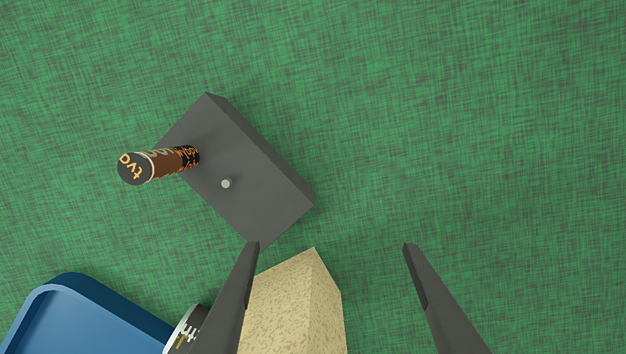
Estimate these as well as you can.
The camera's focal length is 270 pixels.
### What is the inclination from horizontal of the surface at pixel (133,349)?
0 degrees

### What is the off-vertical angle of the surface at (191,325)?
30 degrees

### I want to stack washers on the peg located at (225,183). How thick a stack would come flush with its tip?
0.7 cm

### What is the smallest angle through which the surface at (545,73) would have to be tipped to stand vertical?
90 degrees

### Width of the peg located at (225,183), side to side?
0.7 cm

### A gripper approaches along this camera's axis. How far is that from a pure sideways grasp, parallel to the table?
79 degrees

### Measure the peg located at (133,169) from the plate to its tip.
6.3 cm

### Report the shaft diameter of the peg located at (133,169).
1.9 cm

